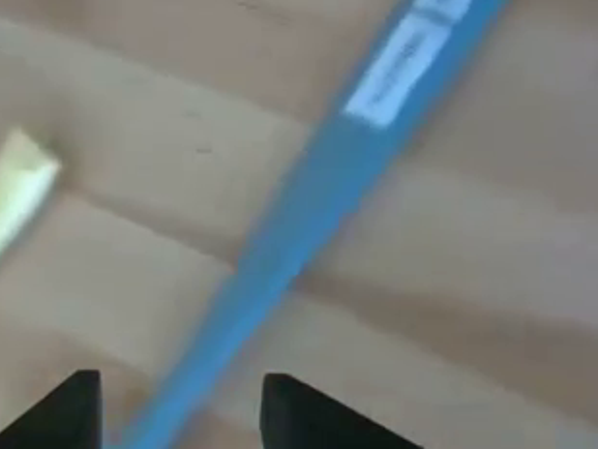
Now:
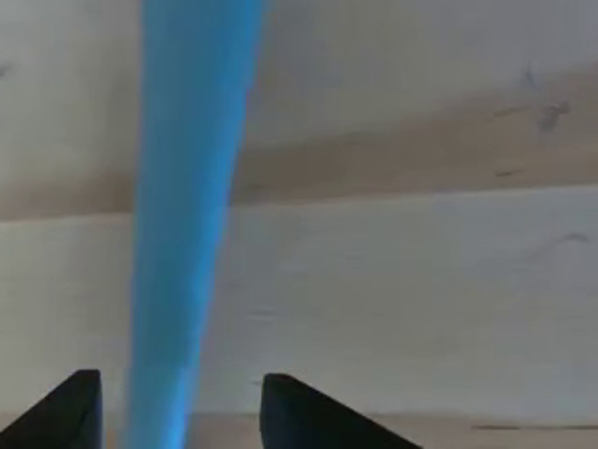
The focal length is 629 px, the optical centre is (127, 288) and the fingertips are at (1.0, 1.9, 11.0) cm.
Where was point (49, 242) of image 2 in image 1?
[177, 259]
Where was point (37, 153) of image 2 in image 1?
[197, 204]
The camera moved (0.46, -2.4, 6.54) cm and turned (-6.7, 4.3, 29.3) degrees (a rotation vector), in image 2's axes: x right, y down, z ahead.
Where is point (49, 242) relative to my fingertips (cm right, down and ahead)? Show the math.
In image 1: (177, 259)
Lens distortion: small
With the camera's turn undone = (177, 259) rotated by (6.7, -4.3, -29.3) degrees = (93, 179)
Shift in y = 179 - 242 = -63 px
Pixels from centre = 179 - 288 = -109 px
Depth = (focal length * move down - pixels from centre * move ahead) / shift = (629 * (-2.4) - (-109) * 6.54) / (-63) = (-1509.6 - (-712.86)) / (-63) = -796.74 / (-63) = 12.6 cm
Right of the camera = (x - centre x) * depth / focal length = (49 - 127) * 12.6 / 629 = -1.6 cm
Down from the camera = (y - centre y) * depth / focal length = (242 - 288) * 12.6 / 629 = -0.9 cm
From the fingertips = (right, down, depth) - fingertips = (-1.6, -0.9, 12.6) - (1.0, 1.9, 11.0) = (-2.6, -2.8, 1.6) cm
Between the fingers? no
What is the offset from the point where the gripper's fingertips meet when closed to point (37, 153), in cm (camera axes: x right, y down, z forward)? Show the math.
In image 1: (197, 204)
Lens distortion: small
With the camera's turn undone = (197, 204) rotated by (6.7, -4.3, -29.3) degrees = (83, 119)
Shift in x = 83 - 37 = 46 px
Pixels from centre = 83 - 127 = -44 px
Depth = (focal length * move right - pixels from centre * move ahead) / shift = (629 * 0.46 - (-44) * 6.54) / 46 = (289.34 - (-287.76)) / 46 = 577.1 / 46 = 12.5 cm
Right of the camera = (x - centre x) * depth / focal length = (37 - 127) * 12.5 / 629 = -1.8 cm
Down from the camera = (y - centre y) * depth / focal length = (153 - 288) * 12.5 / 629 = -2.7 cm
From the fingertips = (right, down, depth) - fingertips = (-1.8, -2.7, 12.5) - (1.0, 1.9, 11.0) = (-2.8, -4.6, 1.5) cm
Between the fingers? no
